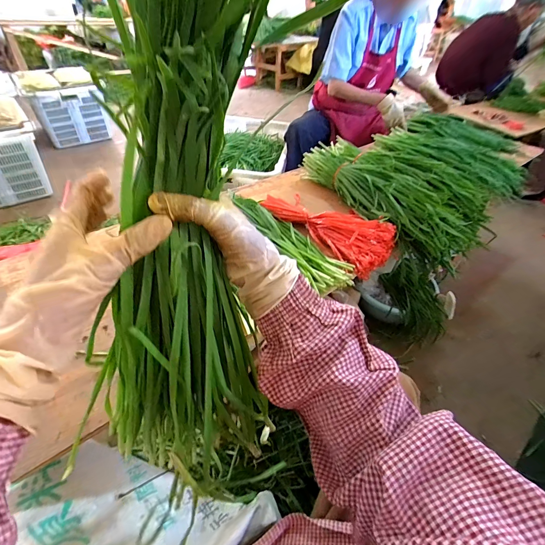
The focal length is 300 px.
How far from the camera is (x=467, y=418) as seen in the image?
1.125m

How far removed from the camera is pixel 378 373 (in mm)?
272

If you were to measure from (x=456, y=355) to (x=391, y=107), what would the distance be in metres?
0.913

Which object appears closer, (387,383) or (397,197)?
(387,383)

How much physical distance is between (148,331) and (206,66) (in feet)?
0.654

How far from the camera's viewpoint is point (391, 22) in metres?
1.065

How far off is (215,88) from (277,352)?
21.8 cm

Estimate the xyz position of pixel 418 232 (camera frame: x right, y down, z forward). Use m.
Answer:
(0.316, -0.087, 0.655)

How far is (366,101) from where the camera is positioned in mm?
1172

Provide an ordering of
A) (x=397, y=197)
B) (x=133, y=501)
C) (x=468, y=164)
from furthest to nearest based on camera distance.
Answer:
(x=468, y=164) → (x=397, y=197) → (x=133, y=501)

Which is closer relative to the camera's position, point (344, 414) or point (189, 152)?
point (189, 152)

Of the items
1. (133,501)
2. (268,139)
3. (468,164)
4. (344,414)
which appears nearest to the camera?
(344,414)

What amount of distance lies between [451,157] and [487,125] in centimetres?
63.3

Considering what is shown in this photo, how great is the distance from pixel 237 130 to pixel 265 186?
0.767 metres

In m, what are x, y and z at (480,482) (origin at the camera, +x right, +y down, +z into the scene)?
(0.146, 0.148, 0.213)

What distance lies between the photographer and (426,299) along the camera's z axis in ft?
3.164

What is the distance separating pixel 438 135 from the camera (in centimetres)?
104.9

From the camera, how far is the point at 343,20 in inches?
43.36

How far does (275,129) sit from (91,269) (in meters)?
1.514

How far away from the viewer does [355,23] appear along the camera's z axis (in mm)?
1083

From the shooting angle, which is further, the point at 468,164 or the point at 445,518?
the point at 468,164

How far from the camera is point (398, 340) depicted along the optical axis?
3.366 ft

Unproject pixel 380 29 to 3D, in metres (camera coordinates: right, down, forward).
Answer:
(0.391, -0.883, 1.102)
